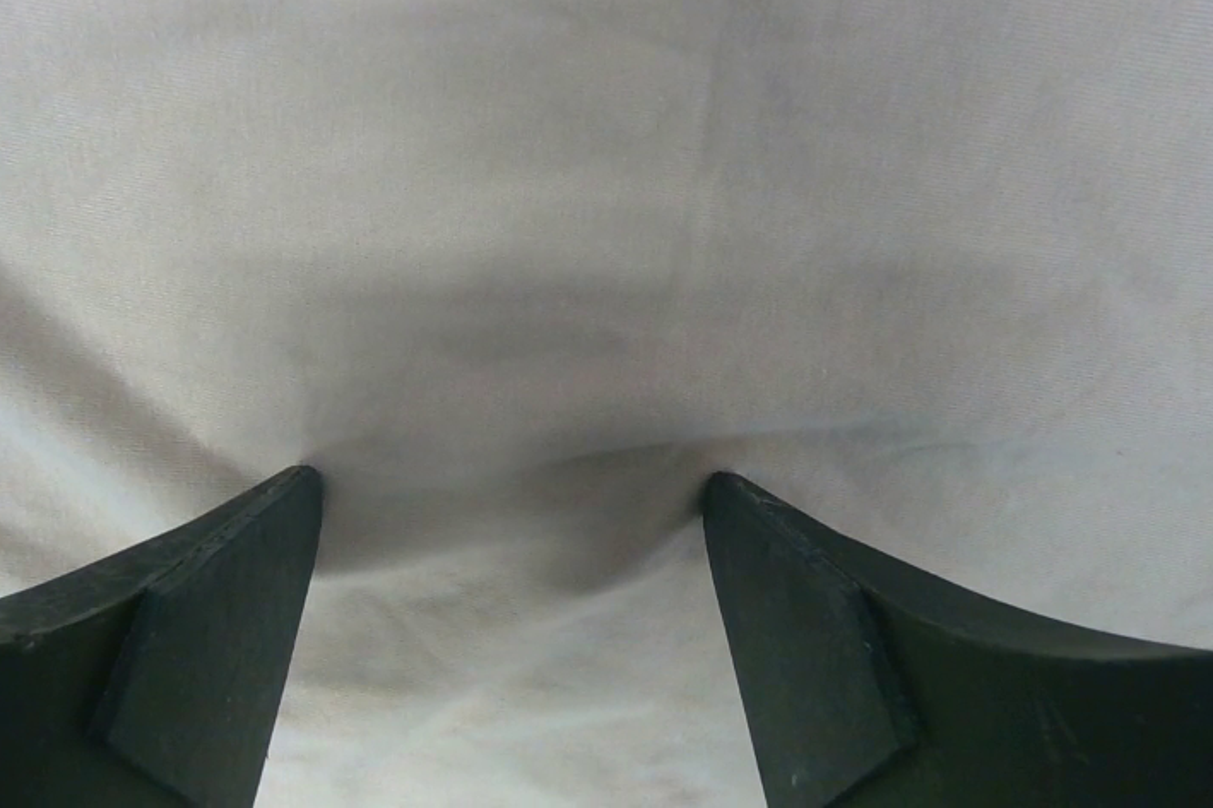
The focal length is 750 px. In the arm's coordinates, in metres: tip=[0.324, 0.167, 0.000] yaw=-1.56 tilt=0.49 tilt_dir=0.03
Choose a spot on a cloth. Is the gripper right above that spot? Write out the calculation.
Cloth: pixel (526, 243)
Where the gripper would land: (511, 487)
Offset right in the picture ≈ 0.003 m
Offset up in the picture ≈ 0.050 m
Picture right, in the arm's axes = (cos(yaw), sin(yaw)) = (cos(-1.56), sin(-1.56)) = (0.011, -1.000)
Picture up, in the arm's axes = (-sin(yaw), cos(yaw)) = (1.000, 0.011)
Move = offset right × picture right + offset up × picture up = 0.003 × (0.011, -1.000) + 0.050 × (1.000, 0.011) = (0.050, -0.002) m
Target = tip + move = (0.324, 0.167) + (0.050, -0.002) = (0.374, 0.165) m
Distance to move = √(0.050² + (-0.002)²) = 0.050 m
Lined up (within 0.02 m)? 0.050 ≥ 0.02, so no
